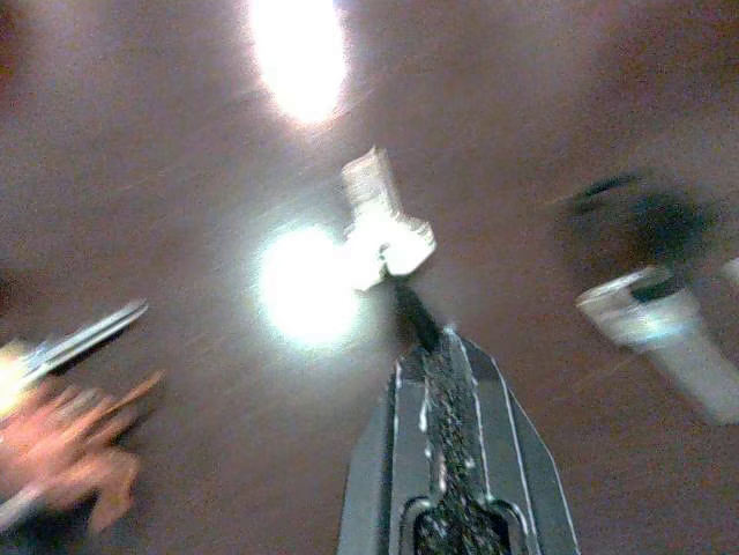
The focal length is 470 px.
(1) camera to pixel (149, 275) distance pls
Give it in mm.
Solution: 141 mm.
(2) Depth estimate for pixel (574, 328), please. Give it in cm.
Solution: 12.1 cm.
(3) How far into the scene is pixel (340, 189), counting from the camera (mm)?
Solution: 153 mm.
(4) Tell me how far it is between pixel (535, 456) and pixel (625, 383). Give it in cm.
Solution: 5.5 cm.
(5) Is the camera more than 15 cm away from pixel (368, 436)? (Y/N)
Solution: N.
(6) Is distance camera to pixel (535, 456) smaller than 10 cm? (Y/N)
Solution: Y.
